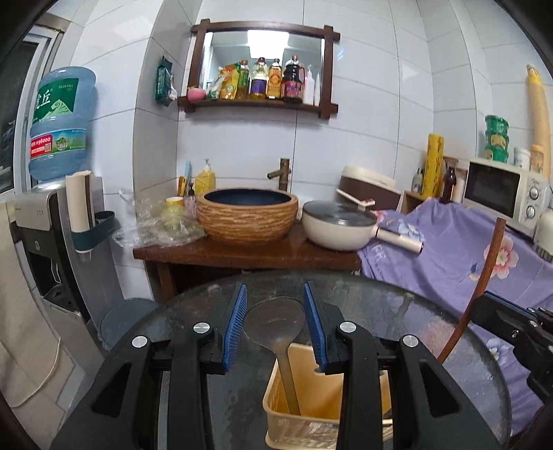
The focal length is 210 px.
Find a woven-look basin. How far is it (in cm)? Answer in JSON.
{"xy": [247, 216], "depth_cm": 64.0}
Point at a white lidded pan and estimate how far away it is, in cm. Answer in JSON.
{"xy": [340, 223], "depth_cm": 65.4}
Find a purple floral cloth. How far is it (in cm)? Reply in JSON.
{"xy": [449, 249], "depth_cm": 63.7}
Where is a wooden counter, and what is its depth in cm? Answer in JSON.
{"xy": [242, 253], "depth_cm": 67.0}
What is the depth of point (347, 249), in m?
0.708
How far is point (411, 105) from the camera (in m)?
0.903
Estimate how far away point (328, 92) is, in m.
0.855
